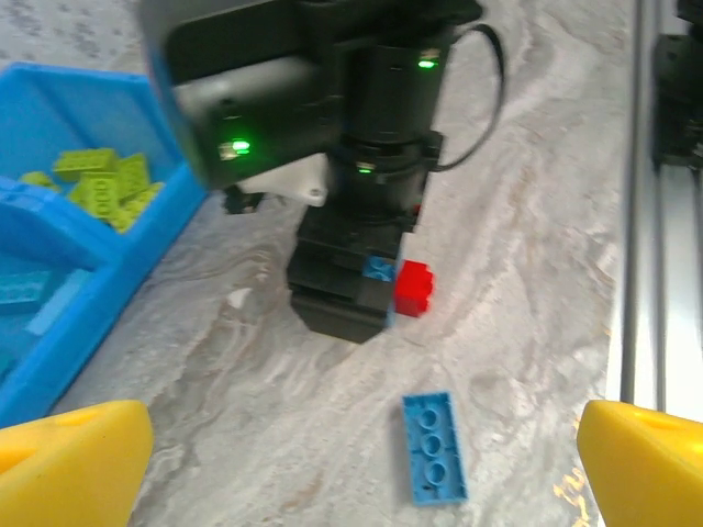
Input: Which side edge of the image is the three-part blue bin seen at (71,273) close to, left or right?
Output: left
Input: In normalised coordinates running from -1 at the right edge to +1 at the left edge, is the three-part blue bin seen at (71,273)'s horizontal coordinate negative or positive?
Output: positive
